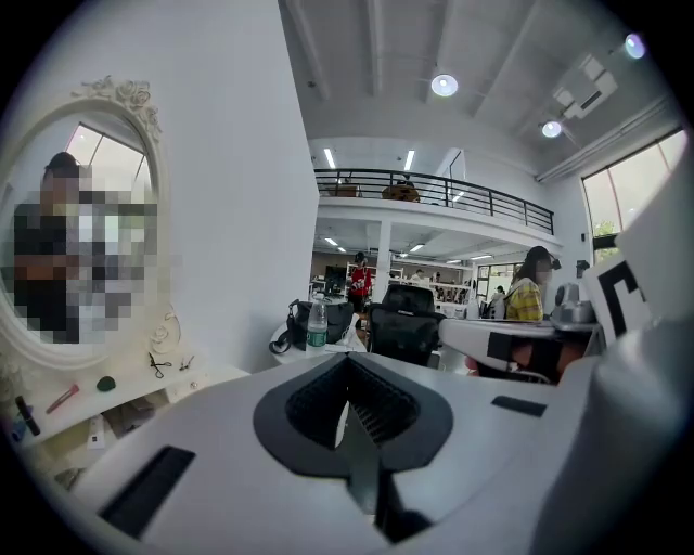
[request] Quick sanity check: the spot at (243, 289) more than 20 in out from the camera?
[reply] yes
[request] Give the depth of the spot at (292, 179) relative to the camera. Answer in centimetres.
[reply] 110.6 cm
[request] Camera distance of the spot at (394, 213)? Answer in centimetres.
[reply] 353.0 cm
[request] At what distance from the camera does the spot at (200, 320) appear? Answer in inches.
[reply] 19.3 in
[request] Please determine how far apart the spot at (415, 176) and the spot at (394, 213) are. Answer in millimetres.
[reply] 1516 mm
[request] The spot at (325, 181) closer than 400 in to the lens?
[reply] yes
